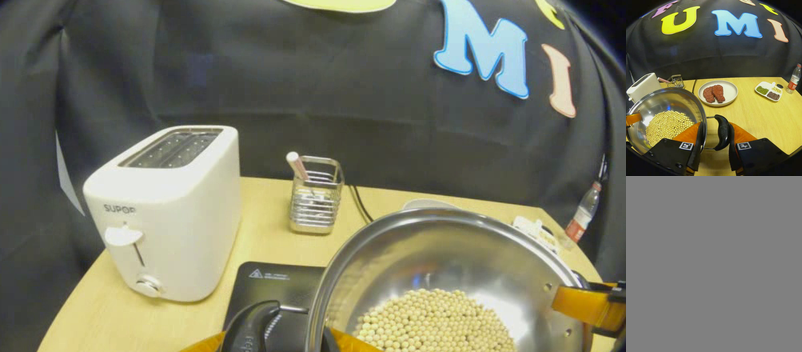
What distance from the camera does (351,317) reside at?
0.589 feet

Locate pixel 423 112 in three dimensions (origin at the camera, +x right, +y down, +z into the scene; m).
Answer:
(0.273, -0.184, 0.575)

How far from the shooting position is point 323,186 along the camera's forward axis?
0.402 metres

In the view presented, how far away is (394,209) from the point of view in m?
0.528

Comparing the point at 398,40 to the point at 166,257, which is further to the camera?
the point at 398,40

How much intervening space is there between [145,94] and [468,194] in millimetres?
940

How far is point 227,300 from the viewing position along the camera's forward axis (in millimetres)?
264

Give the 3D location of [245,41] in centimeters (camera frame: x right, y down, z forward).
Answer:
(-13.1, -33.0, 46.3)

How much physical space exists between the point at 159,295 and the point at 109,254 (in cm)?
14.9

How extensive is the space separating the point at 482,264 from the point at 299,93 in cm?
48.5

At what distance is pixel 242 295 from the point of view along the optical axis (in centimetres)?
21.7

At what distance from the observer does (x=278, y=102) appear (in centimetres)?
53.4

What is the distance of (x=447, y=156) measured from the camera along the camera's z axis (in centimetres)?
63.6

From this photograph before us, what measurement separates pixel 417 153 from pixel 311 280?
1.664 ft

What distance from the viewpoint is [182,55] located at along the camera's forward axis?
453 millimetres

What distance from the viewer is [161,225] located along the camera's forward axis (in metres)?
0.186

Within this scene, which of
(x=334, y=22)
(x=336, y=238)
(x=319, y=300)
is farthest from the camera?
(x=334, y=22)

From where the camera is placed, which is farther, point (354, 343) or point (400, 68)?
point (400, 68)

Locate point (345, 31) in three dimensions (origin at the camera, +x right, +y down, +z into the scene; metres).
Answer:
(0.082, -0.361, 0.475)

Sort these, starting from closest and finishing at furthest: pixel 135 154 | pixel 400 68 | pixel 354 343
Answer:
pixel 354 343
pixel 135 154
pixel 400 68

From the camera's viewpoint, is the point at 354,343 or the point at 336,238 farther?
the point at 336,238

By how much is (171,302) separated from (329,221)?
0.281 metres

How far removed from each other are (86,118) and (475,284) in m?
0.845
